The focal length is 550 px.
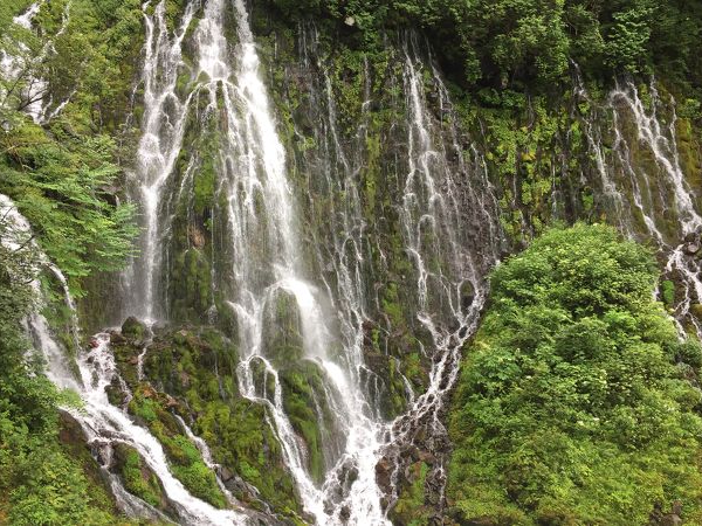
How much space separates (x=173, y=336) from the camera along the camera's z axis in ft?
38.9

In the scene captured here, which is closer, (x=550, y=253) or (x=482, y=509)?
(x=482, y=509)

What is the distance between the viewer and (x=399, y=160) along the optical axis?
1675 centimetres

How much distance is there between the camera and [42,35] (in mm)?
13455

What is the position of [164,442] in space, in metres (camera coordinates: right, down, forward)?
(-3.37, 3.24, 10.01)

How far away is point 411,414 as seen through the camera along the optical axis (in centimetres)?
1324

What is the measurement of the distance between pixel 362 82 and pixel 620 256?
9176 millimetres

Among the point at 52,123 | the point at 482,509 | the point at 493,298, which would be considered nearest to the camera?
the point at 482,509

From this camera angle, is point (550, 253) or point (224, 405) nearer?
point (224, 405)

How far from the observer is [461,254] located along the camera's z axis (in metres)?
16.5

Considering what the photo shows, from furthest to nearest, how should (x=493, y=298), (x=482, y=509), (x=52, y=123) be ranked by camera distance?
(x=493, y=298)
(x=52, y=123)
(x=482, y=509)

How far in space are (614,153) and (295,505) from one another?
613 inches

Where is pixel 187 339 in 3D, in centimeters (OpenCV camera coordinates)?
(-347, 163, 1180)

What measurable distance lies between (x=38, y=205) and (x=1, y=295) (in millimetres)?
2621

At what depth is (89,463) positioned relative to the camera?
8582 mm

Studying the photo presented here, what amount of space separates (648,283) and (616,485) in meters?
5.82

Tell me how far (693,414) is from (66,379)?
12.6 metres

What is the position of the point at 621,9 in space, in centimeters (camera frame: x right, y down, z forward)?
(980, -916, 1993)

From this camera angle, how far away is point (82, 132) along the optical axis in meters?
13.2

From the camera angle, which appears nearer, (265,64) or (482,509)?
(482,509)

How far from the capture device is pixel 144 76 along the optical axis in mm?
14962

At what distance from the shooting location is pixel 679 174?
61.9 ft

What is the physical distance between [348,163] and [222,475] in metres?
9.45
